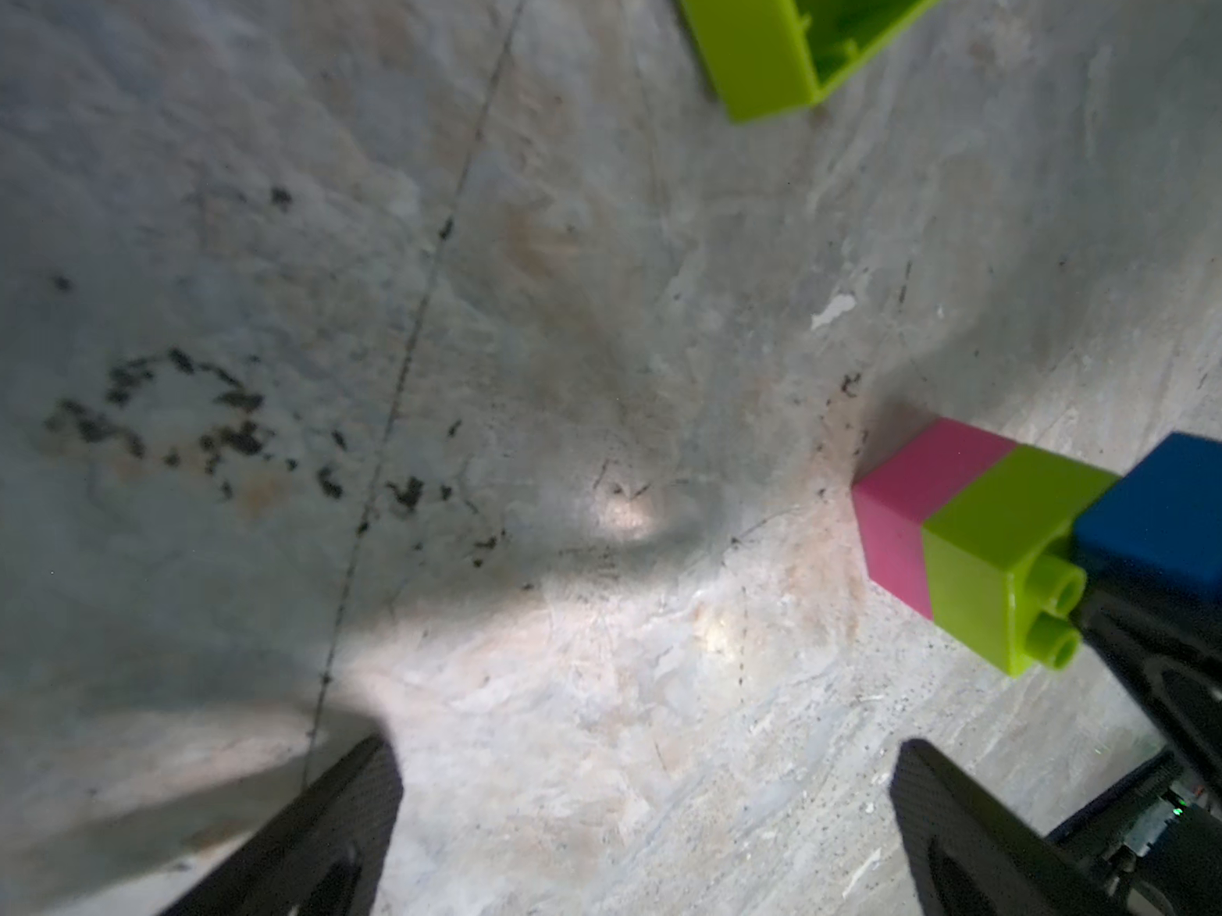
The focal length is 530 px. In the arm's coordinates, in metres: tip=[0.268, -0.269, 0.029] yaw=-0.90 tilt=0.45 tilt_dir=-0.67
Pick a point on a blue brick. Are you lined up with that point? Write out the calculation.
Blue brick: at (1202, 523)
Where the gripper would land: (604, 674)
Offset right in the image: about 0.098 m
Offset up in the image: about 0.036 m
Image right, in the arm's axes = (cos(yaw), sin(yaw)) = (cos(-0.90), sin(-0.90)) = (0.622, -0.783)
Image up, in the arm's axes = (-sin(yaw), cos(yaw)) = (0.783, 0.622)
Move = offset right * image right + offset up * image up = 0.098 * (0.622, -0.783) + 0.036 * (0.783, 0.622) = (0.089, -0.054) m
New position = tip + move = (0.268, -0.269) + (0.089, -0.054) = (0.357, -0.323) m
Distance to move = sqrt(0.089^2 + (-0.054)^2) = 0.104 m
Lined up (within 0.02 m)? 0.104 >= 0.02, so no
